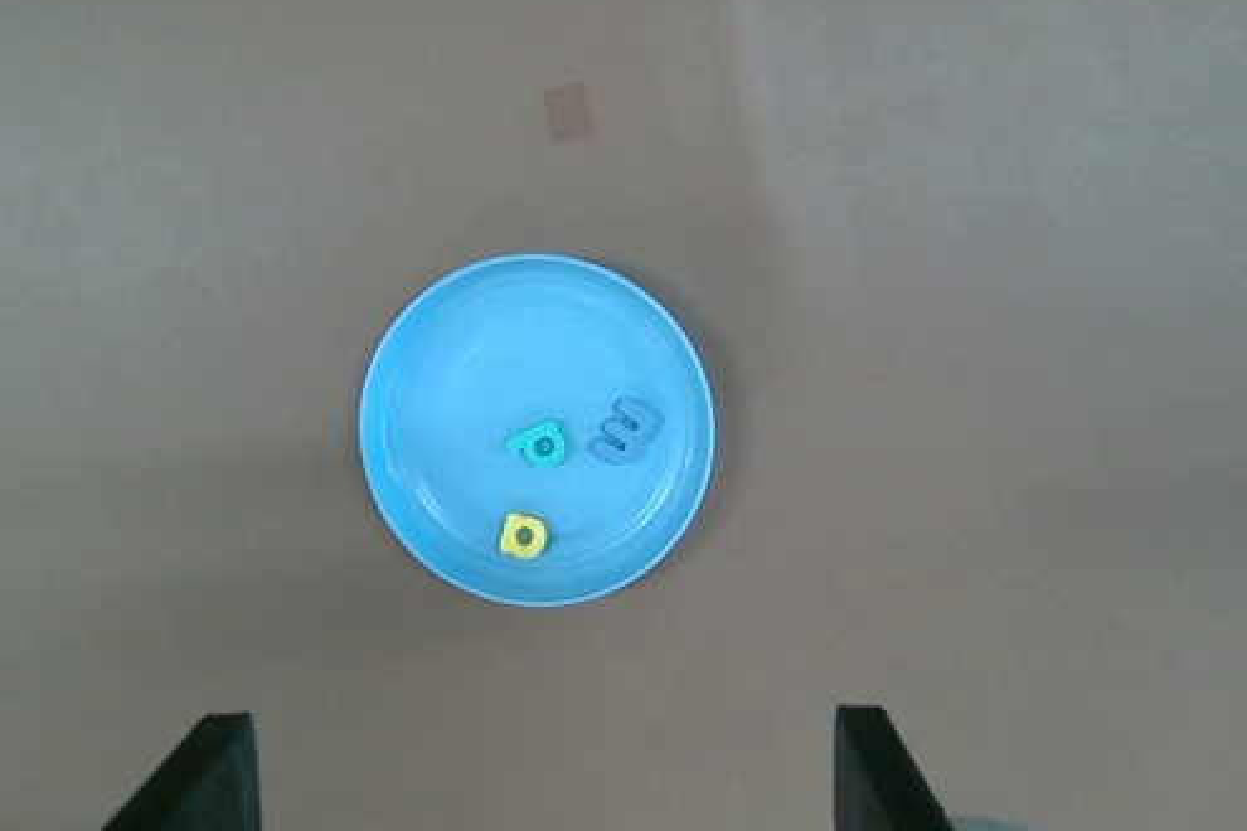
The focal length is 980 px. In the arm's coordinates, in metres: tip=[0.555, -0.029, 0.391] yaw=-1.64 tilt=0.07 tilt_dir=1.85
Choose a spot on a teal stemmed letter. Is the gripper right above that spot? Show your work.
Teal stemmed letter: pixel (540, 444)
Going straight down, the gripper lands at: (642, 390)
Error right in the picture ≈ -0.058 m
Error up in the picture ≈ -0.030 m
Picture right, in the arm's axes = (cos(yaw), sin(yaw)) = (cos(-1.64), sin(-1.64)) = (-0.069, -0.998)
Picture up, in the arm's axes = (-sin(yaw), cos(yaw)) = (0.998, -0.069)
Move = error right × picture right + error up × picture up = -0.058 × (-0.069, -0.998) + (-0.030) × (0.998, -0.069) = (-0.026, 0.060) m
Goal = tip + move = (0.555, -0.029) + (-0.026, 0.060) = (0.529, 0.031) m
Distance to move = √((-0.026)² + 0.060²) = 0.065 m
Lined up (within 0.02 m)? 0.065 ≥ 0.02, so no
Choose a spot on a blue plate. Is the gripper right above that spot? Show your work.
Blue plate: pixel (449, 391)
Going straight down, the gripper lands at: (642, 390)
Error right in the picture ≈ -0.110 m
Error up in the picture ≈ 0.000 m
Picture right, in the arm's axes = (cos(yaw), sin(yaw)) = (cos(-1.64), sin(-1.64)) = (-0.069, -0.998)
Picture up, in the arm's axes = (-sin(yaw), cos(yaw)) = (0.998, -0.069)
Move = error right × picture right + error up × picture up = -0.110 × (-0.069, -0.998) + 0.000 × (0.998, -0.069) = (0.008, 0.110) m
Goal = tip + move = (0.555, -0.029) + (0.008, 0.110) = (0.563, 0.081) m
Distance to move = √(0.008² + 0.110²) = 0.110 m
Lined up (within 0.02 m)? 0.110 ≥ 0.02, so no
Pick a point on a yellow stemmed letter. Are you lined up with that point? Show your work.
Yellow stemmed letter: pixel (525, 537)
Going straight down, the gripper lands at: (642, 390)
Error right in the picture ≈ -0.068 m
Error up in the picture ≈ -0.085 m
Picture right, in the arm's axes = (cos(yaw), sin(yaw)) = (cos(-1.64), sin(-1.64)) = (-0.069, -0.998)
Picture up, in the arm's axes = (-sin(yaw), cos(yaw)) = (0.998, -0.069)
Move = error right × picture right + error up × picture up = -0.068 × (-0.069, -0.998) + (-0.085) × (0.998, -0.069) = (-0.080, 0.074) m
Goal = tip + move = (0.555, -0.029) + (-0.080, 0.074) = (0.475, 0.045) m
Distance to move = √((-0.080)² + 0.074²) = 0.109 m
Lined up (within 0.02 m)? 0.109 ≥ 0.02, so no
